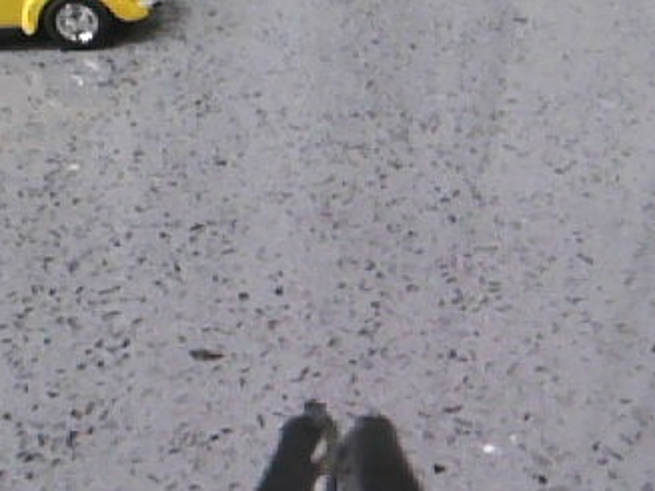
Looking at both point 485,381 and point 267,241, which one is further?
point 267,241

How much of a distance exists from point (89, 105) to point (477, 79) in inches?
4.37

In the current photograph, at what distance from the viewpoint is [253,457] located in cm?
17.2

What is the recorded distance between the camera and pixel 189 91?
27.1 centimetres

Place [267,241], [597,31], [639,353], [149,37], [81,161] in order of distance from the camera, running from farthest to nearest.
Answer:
[597,31] > [149,37] > [81,161] > [267,241] > [639,353]

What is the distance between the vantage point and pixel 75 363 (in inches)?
7.38

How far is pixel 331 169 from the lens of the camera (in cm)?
24.4

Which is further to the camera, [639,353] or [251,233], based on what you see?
[251,233]

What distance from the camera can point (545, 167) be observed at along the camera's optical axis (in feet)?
0.821

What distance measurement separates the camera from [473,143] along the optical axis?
25.8 cm

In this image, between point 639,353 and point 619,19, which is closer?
point 639,353

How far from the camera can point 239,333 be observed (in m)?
0.196

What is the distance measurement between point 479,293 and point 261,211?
0.055 metres

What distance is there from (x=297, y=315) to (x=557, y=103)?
11.8 centimetres

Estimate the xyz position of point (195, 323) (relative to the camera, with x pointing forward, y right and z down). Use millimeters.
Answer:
(198, -27, 16)

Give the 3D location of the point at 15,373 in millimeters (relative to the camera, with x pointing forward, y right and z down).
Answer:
(185, -58, 24)

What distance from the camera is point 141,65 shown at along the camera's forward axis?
28.1 centimetres

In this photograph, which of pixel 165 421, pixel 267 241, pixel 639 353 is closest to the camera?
pixel 165 421

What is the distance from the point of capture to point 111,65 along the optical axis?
28.0 cm

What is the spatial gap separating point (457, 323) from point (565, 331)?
2.2 centimetres

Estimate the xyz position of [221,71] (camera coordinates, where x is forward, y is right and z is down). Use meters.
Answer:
(0.281, -0.031, -0.050)

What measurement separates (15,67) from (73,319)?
10.9 centimetres
